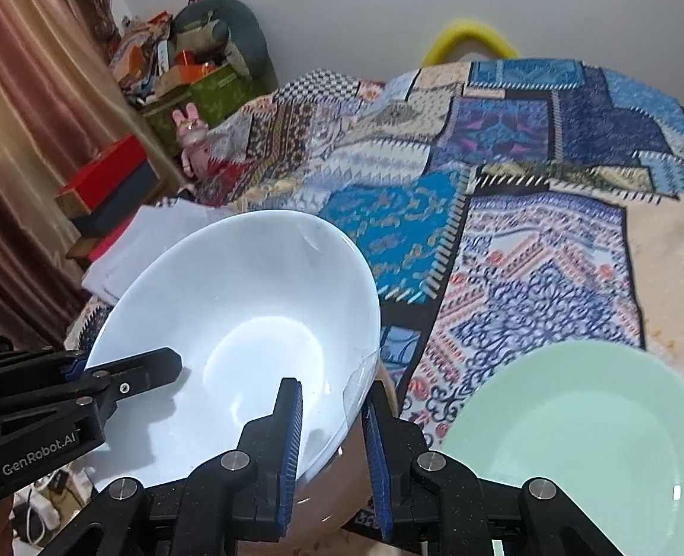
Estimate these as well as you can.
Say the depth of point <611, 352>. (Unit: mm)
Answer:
Roughly 181 mm from the viewpoint.
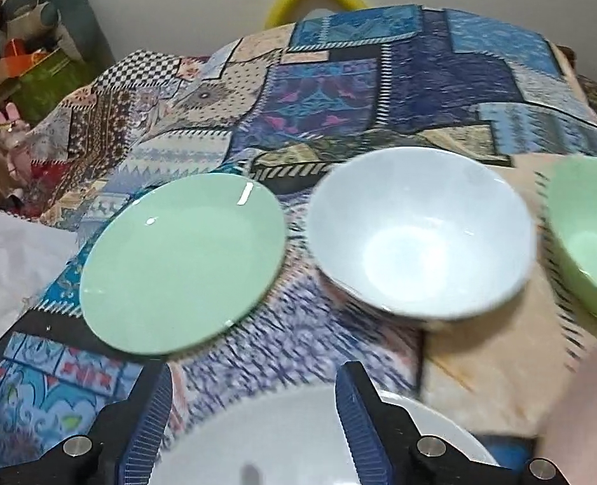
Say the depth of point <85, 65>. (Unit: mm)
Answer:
Roughly 1378 mm from the viewpoint.
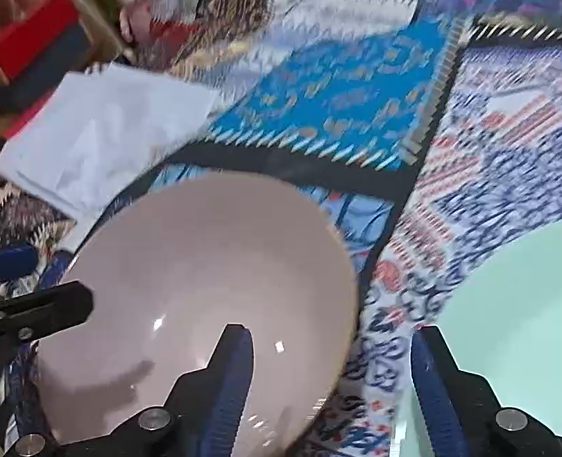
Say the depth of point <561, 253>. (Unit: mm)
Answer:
Roughly 158 mm from the viewpoint.
